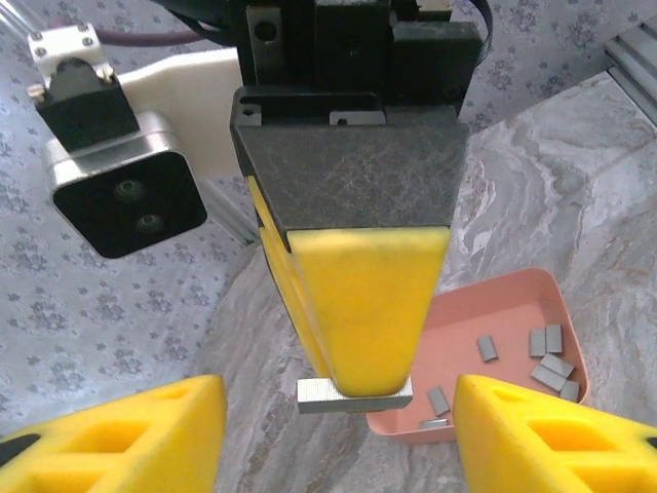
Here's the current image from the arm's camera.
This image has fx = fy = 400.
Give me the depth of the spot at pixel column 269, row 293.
0.685 metres
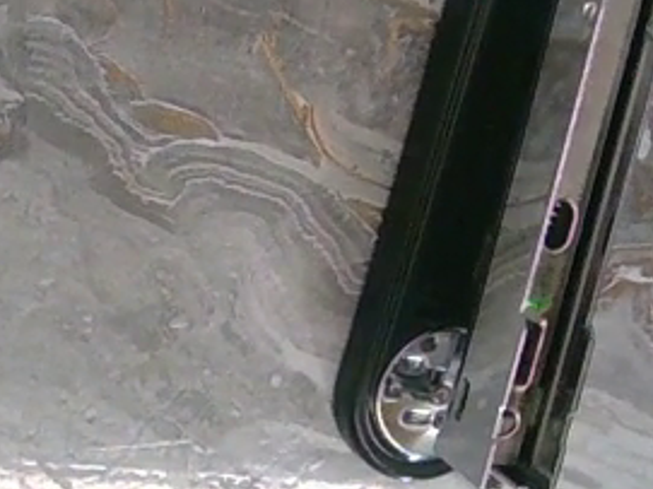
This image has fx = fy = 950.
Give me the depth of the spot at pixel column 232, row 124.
0.175 metres
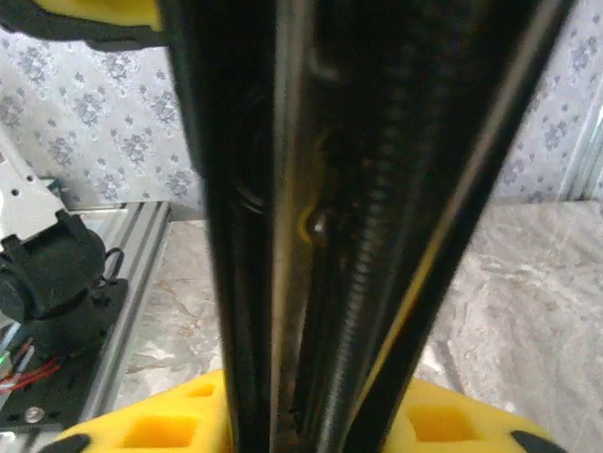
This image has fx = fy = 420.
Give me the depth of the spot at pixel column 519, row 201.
0.777 metres
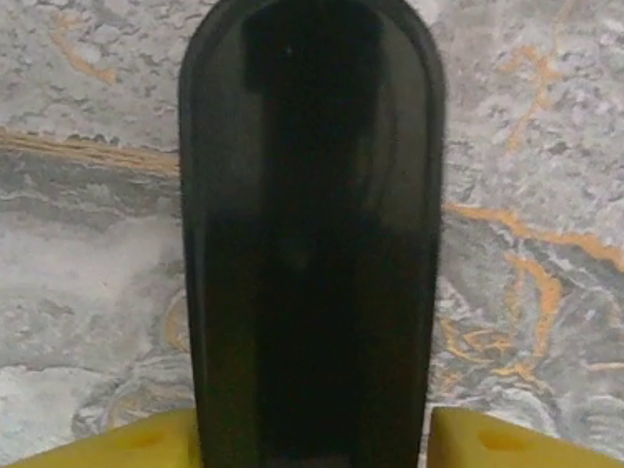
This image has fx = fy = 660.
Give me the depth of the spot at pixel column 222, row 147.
0.068 metres
